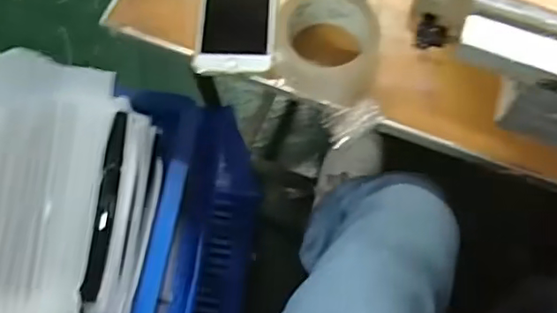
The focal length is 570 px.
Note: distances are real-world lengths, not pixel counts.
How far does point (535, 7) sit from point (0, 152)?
15.42 inches

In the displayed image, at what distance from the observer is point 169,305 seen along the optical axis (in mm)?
700

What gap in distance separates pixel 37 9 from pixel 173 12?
0.94 metres

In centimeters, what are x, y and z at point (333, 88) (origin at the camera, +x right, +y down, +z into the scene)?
(5.2, -6.6, 53.8)

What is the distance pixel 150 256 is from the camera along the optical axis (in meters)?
0.60

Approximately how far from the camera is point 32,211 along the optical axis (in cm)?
45.7

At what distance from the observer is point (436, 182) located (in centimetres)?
100.4

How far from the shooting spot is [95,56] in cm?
131.1

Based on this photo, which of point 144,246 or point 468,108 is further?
point 144,246

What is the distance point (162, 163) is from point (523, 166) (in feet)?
1.20

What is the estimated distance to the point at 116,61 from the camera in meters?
1.28

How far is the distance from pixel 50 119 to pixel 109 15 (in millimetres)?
171

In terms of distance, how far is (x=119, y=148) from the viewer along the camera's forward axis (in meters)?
0.56

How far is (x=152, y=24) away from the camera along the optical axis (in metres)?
0.60

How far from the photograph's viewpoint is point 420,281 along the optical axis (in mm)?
518

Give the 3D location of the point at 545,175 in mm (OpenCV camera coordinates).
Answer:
(240, 16, 512)

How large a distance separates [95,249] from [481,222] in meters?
0.71

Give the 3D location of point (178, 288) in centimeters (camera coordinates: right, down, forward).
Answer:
(-12.1, 15.9, 70.8)

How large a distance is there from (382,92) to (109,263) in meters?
0.30
